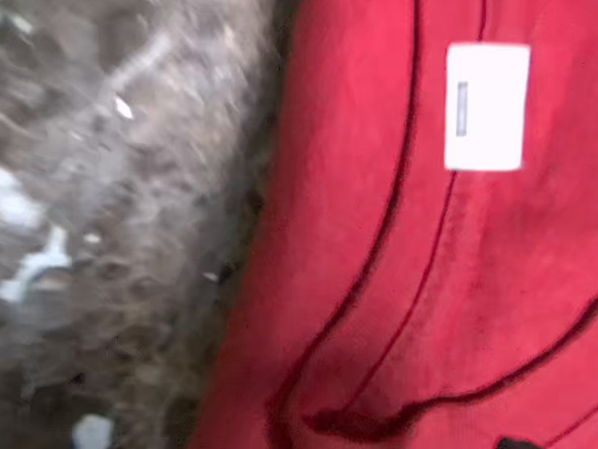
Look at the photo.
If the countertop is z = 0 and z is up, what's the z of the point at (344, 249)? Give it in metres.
0.020 meters
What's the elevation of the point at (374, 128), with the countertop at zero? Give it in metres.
0.021 meters
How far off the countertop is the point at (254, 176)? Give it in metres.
0.000 meters
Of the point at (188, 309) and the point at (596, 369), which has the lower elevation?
the point at (188, 309)
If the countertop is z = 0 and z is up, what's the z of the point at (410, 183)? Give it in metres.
0.021 meters
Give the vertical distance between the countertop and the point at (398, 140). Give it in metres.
0.021 meters
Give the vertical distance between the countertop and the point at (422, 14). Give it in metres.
0.021 meters
